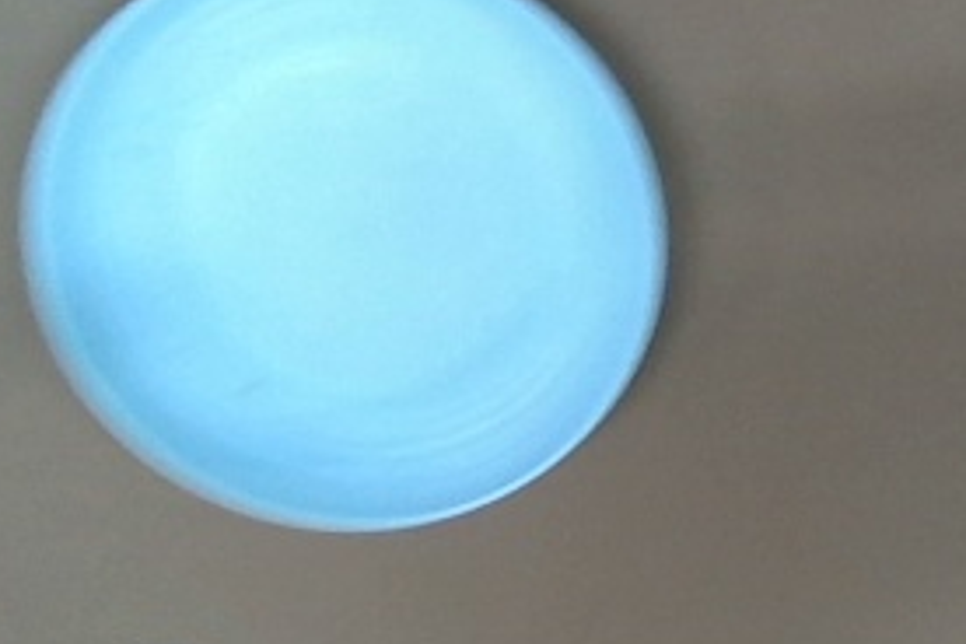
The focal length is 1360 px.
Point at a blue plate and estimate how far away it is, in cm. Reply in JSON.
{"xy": [341, 218], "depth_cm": 45.3}
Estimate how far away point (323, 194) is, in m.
0.451
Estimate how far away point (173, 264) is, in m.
0.451
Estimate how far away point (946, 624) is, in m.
0.523
